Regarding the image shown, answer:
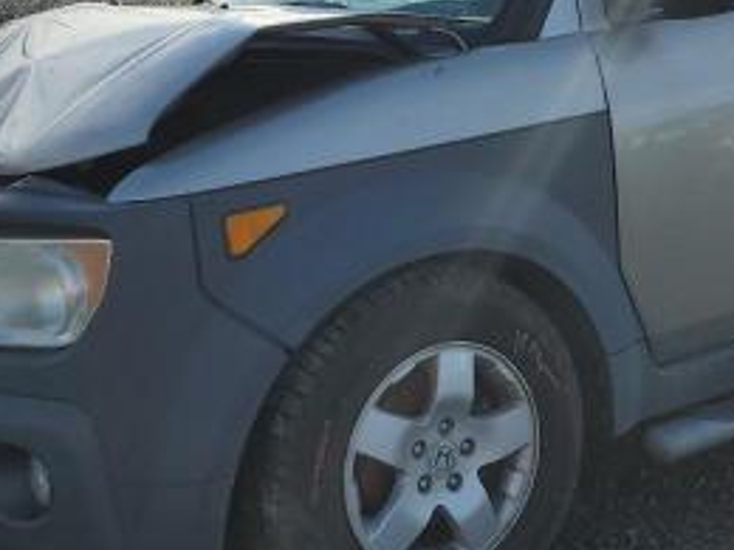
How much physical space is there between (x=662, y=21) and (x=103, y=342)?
147 centimetres

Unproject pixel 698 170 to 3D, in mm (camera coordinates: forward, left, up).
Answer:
(3134, -786, 247)

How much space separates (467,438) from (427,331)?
0.94ft

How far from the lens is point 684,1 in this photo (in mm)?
3043

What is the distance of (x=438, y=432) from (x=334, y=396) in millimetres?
299

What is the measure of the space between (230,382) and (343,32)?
83cm

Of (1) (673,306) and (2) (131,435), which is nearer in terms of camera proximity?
(2) (131,435)

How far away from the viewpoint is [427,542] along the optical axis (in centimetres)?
300

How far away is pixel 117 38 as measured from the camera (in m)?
3.21

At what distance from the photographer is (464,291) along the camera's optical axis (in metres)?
2.86

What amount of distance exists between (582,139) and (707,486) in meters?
1.25

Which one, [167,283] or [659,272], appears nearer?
[167,283]

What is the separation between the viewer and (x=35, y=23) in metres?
3.73

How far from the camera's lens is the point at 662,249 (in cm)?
313

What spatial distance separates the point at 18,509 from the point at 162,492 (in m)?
0.30

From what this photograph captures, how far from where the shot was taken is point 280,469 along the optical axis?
2738 mm

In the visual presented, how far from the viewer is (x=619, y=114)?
3028 millimetres

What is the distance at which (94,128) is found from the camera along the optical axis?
109 inches

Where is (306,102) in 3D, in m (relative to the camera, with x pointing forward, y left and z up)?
(2.82, 0.12, 0.36)

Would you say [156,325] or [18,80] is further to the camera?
[18,80]

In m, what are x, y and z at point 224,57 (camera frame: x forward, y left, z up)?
(2.77, 0.29, 0.44)
